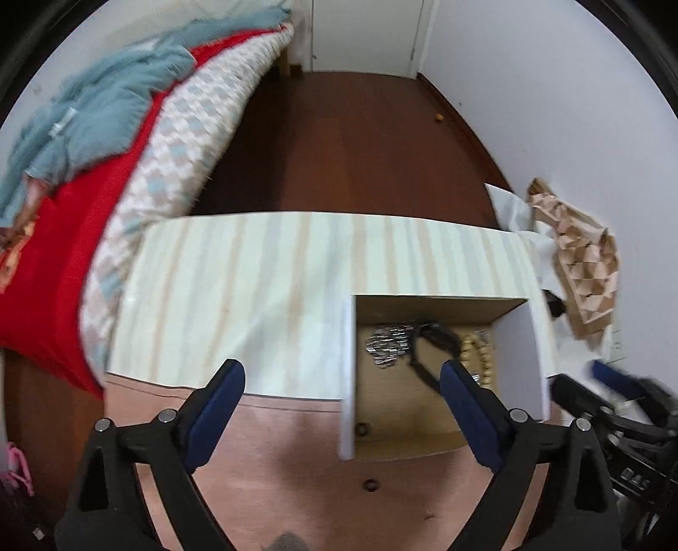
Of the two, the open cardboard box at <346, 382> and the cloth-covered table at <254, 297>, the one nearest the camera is the open cardboard box.
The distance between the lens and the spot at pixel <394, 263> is 11.4 inches.
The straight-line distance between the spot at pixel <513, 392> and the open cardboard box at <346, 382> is 7.2 inches.
